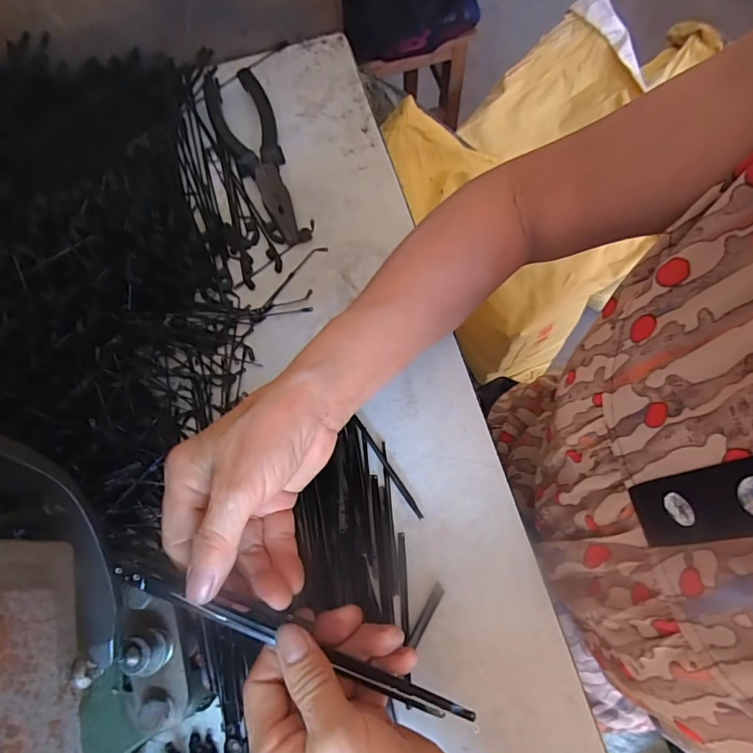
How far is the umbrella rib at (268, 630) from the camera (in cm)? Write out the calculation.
Opposite edges: (118, 566), (475, 718)
Real span across the view ≈ 19.0 cm
Span in pixels = sqrt((475 - 118)^2 + (718 - 566)^2) = 388 px
Focal length ≈ 460 px
Depth = focal length * real span / span in pixels = 460 * 19.0 / 388 = 22.5 cm
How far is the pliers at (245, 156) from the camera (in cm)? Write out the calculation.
Opposite edges: (237, 71), (303, 242)
Real span across the view ≈ 16.1 cm
Span in pixels = sqrt((303 - 237)^2 + (242 - 71)^2) = 183 px
Depth = focal length * real span / span in pixels = 460 * 16.1 / 183 = 40.5 cm
